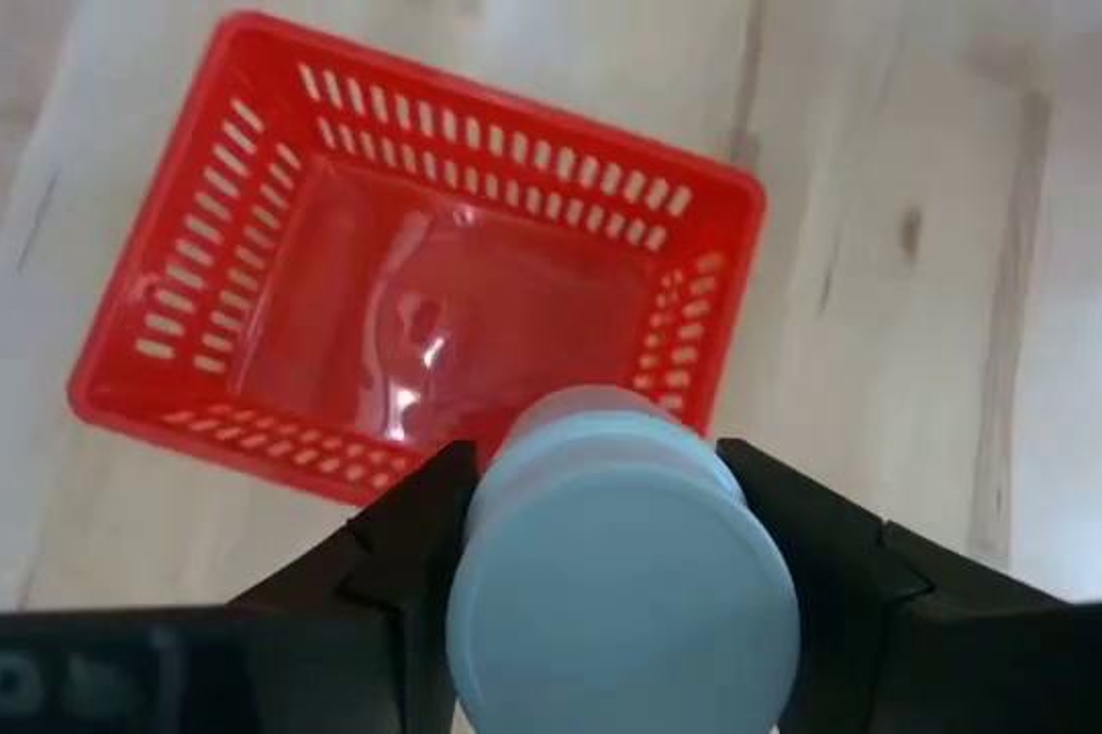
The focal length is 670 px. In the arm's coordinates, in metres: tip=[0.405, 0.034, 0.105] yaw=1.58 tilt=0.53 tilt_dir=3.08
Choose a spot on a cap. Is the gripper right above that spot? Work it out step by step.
Cap: pixel (625, 582)
Going straight down, the gripper lands at: (611, 476)
Error right in the image ≈ -0.004 m
Error up in the image ≈ -0.011 m
Image right, in the arm's axes = (cos(yaw), sin(yaw)) = (cos(1.58), sin(1.58)) = (-0.009, 1.000)
Image up, in the arm's axes = (-sin(yaw), cos(yaw)) = (-1.000, -0.009)
Move = error right × image right + error up × image up = -0.004 × (-0.009, 1.000) + (-0.011) × (-1.000, -0.009) = (0.011, -0.004) m
New position = tip + move = (0.405, 0.034) + (0.011, -0.004) = (0.416, 0.030) m
Distance to move = √(0.011² + (-0.004)²) = 0.012 m
Lined up (within 0.02 m)? 0.012 < 0.02, so yes
